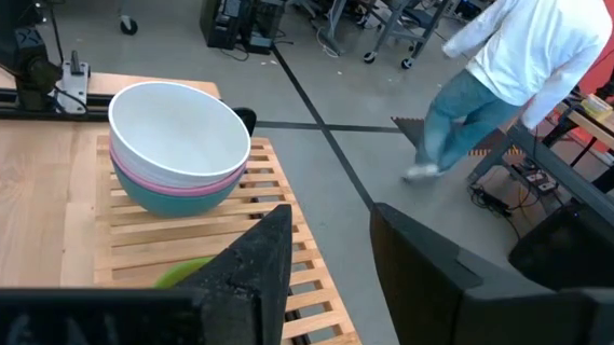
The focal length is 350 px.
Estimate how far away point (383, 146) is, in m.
2.710
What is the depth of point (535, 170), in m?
2.492
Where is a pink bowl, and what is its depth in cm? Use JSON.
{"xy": [165, 185], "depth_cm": 33.6}
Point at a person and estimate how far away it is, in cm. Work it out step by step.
Position in the image: (510, 58)
Opposite edges: (472, 21), (556, 105)
Span in pixels = sqrt((556 - 472)^2 + (105 - 21)^2) = 119 px
True span: about 59.3 cm
Distance from the camera = focal length * true span / span in pixels = 350 * 59.3 / 119 = 174.4 cm
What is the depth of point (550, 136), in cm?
248.1
